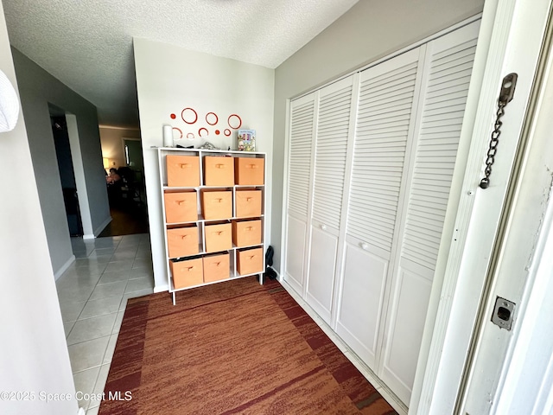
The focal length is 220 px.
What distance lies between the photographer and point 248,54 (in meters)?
2.15

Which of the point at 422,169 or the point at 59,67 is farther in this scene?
the point at 59,67

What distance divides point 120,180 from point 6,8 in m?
6.42

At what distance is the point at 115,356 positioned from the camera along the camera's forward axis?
5.21 feet

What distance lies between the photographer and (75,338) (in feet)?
5.70

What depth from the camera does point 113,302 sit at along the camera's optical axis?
2.19 meters

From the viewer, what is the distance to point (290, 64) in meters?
2.16

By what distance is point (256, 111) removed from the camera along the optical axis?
2.47m

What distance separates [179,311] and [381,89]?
2.46m

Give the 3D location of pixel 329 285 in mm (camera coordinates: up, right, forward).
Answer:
(-674, 458, 1853)

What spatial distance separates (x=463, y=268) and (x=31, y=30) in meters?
3.33

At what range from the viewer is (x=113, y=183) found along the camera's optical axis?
702 cm

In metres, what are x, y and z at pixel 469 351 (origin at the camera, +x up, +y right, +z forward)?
(-0.41, 0.55, 0.61)

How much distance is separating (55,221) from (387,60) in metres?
3.96

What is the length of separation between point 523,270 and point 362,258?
3.41 ft

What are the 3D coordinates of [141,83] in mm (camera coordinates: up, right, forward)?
(1140, -1243, 1977)

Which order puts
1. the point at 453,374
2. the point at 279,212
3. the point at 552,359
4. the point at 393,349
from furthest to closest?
the point at 279,212 → the point at 393,349 → the point at 453,374 → the point at 552,359

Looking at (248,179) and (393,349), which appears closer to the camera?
(393,349)

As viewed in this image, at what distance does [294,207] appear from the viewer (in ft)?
7.53

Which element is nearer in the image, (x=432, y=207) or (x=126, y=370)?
(x=432, y=207)

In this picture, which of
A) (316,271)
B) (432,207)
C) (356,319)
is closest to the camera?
(432,207)

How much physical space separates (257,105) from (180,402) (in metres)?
2.64

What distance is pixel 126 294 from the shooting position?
2318mm
